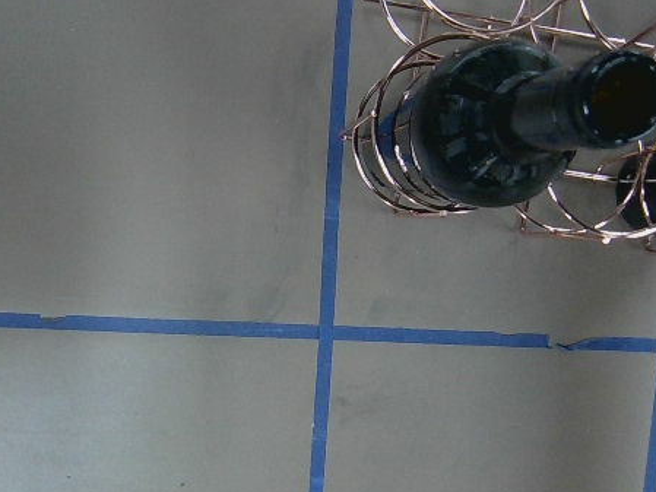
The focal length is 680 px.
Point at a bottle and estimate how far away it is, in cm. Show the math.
Position in the image: (490, 126)
Edges: (485, 43), (556, 175)
Apparent size = sqrt((556 - 485)^2 + (175 - 43)^2) = 150 px
Physical size: about 6.2 cm
Depth = focal length * physical size / apparent size = 680 * 6.2 / 150 = 28.1 cm
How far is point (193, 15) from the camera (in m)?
0.427
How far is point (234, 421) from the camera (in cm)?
45.8
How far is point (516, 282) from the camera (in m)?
0.455
